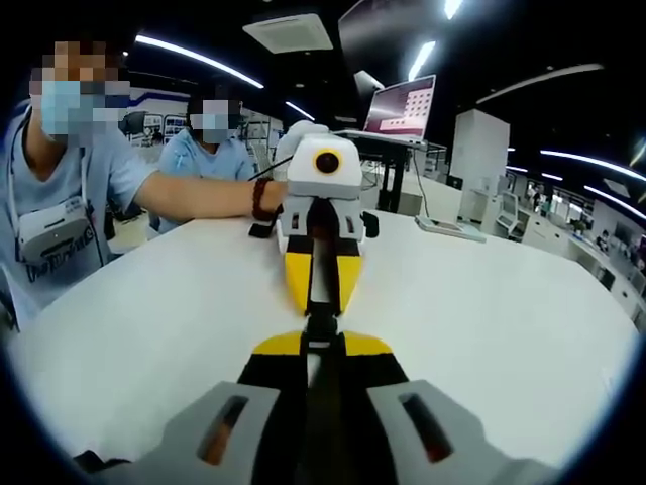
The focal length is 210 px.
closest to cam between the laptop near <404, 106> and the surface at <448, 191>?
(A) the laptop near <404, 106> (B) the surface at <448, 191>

A

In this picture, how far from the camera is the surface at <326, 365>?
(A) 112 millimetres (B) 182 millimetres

A

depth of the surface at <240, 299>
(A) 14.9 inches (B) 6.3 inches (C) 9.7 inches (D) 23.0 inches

B

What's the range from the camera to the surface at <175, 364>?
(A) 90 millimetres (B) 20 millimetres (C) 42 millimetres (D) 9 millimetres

A

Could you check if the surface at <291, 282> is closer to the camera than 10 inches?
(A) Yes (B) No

A

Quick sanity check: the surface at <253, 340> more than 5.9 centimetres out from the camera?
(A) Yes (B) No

A

